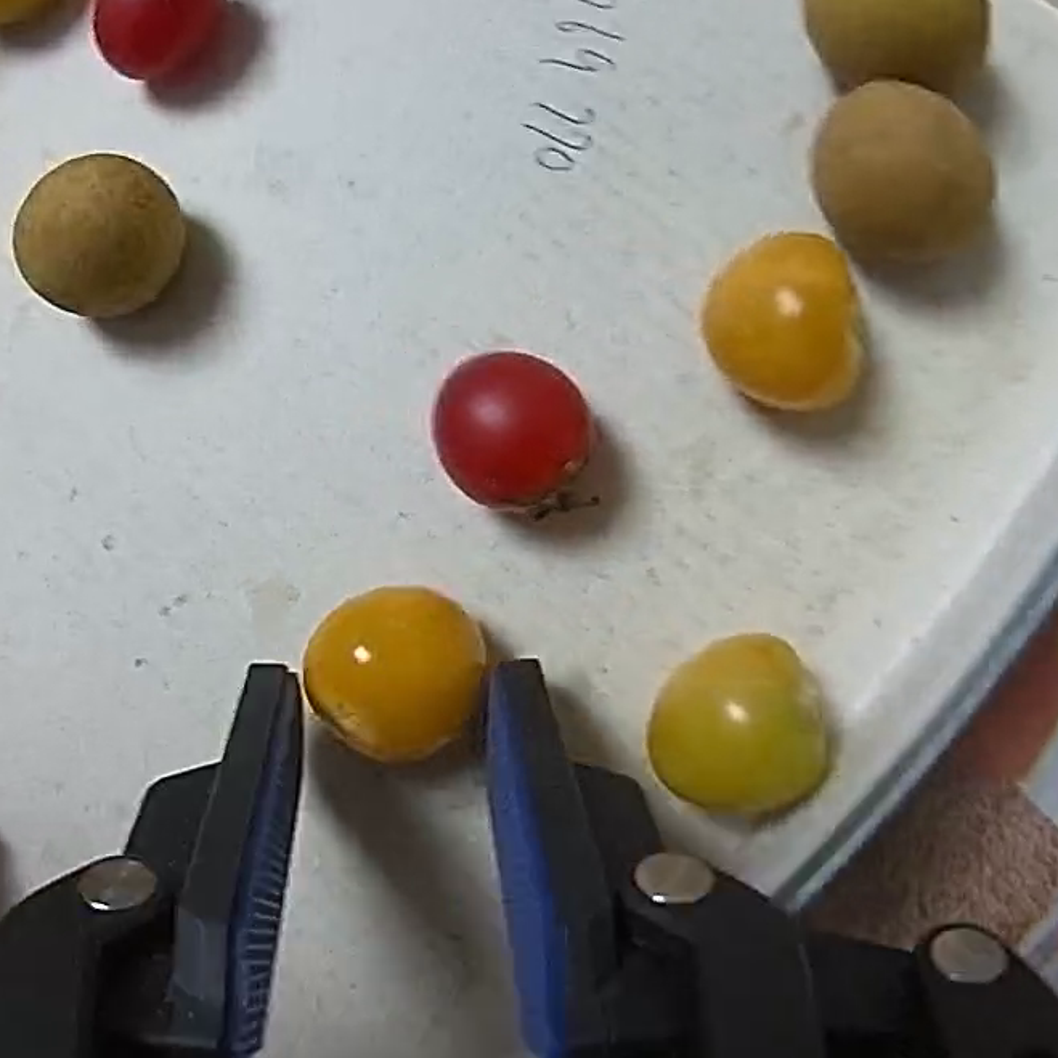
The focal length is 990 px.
[request] Based on the image, is the yellow tomato seen at (x=397, y=659) less than 50mm across?
a: Yes
b: No
[reply] a
[request] Given a maximum jaw aperture of 38mm, is the small red tomato seen at (x=512, y=427) too wide to be grasped between the jaws?
a: No
b: Yes
[reply] a
[request] Compared to the small red tomato seen at (x=512, y=427), which way vertically is the yellow tomato seen at (x=397, y=659) in the image, down or up?
a: down
b: up
[reply] a
